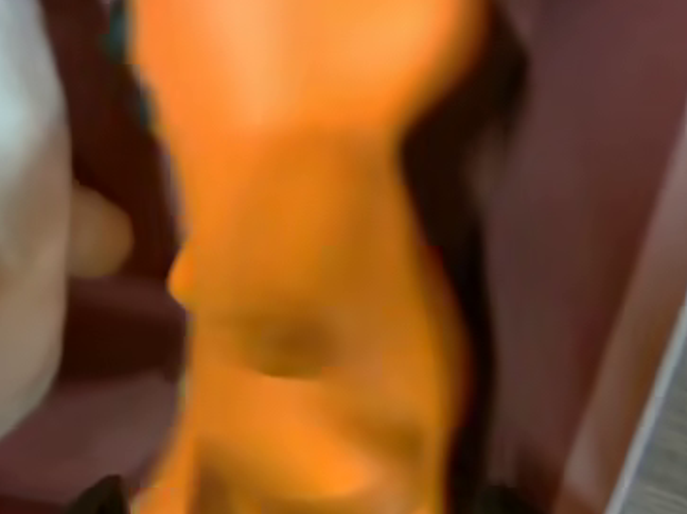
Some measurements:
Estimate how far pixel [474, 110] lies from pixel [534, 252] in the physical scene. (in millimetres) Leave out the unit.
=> 49
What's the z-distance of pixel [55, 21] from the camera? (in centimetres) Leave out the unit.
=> 15.3
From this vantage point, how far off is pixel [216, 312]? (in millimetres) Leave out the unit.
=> 100
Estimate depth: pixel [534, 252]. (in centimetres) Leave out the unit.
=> 13.4
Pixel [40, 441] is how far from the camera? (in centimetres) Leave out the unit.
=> 17.7
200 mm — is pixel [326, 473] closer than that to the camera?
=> Yes.
